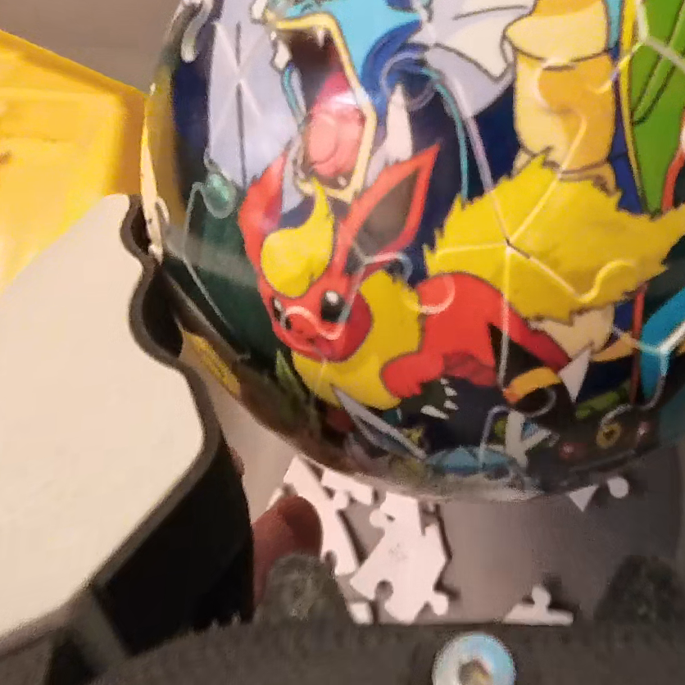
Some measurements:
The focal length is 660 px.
Which of the point at (85, 109) and the point at (129, 426) is at the greater distance from the camera?

point at (85, 109)

Which of the point at (41, 259) and the point at (356, 218) is at the greater distance from the camera?

point at (41, 259)

Say how far the point at (460, 102) is from the point at (129, 426). Answer in centimetres. Digits only.

5.1

